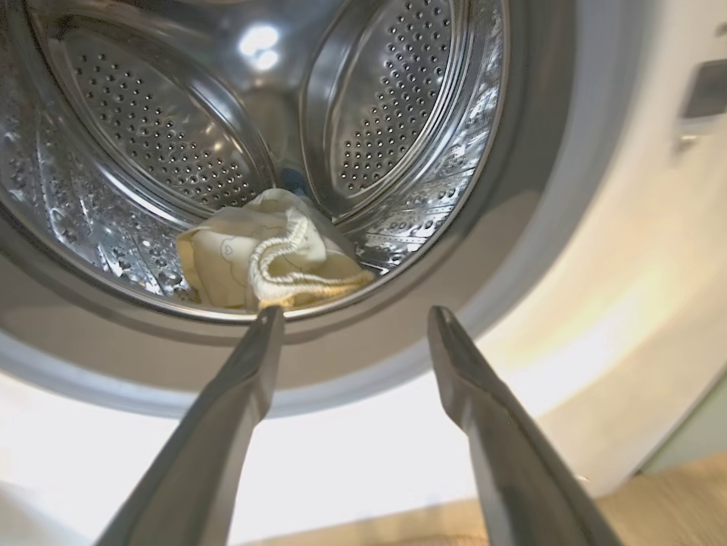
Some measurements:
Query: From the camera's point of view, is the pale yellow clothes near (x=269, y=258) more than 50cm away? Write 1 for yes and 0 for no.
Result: 0
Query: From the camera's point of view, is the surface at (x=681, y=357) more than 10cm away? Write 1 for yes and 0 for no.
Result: 1
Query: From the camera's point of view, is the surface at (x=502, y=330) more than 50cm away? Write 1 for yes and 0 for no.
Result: 0
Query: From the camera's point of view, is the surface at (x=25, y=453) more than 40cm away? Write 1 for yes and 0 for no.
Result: 0
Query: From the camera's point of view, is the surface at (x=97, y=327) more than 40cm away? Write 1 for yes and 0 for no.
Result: 0
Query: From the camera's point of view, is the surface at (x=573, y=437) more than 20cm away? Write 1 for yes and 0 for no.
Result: 1
